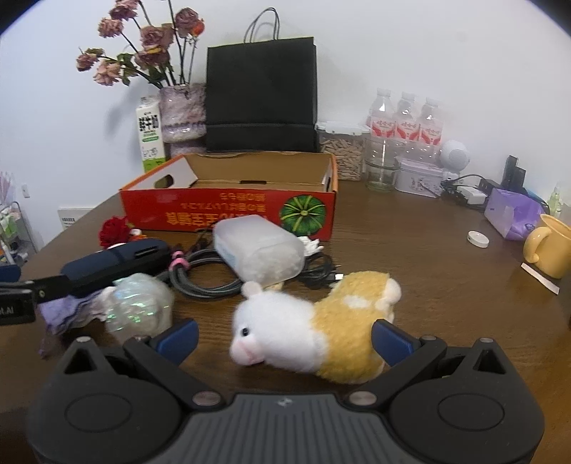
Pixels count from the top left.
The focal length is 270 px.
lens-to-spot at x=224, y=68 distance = 470 millimetres
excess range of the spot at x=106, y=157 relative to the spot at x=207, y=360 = 557 millimetres
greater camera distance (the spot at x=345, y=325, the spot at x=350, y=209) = The spot at x=350, y=209
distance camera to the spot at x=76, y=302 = 199 millimetres
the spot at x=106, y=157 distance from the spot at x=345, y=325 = 1002 millimetres
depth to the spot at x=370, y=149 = 516 millimetres
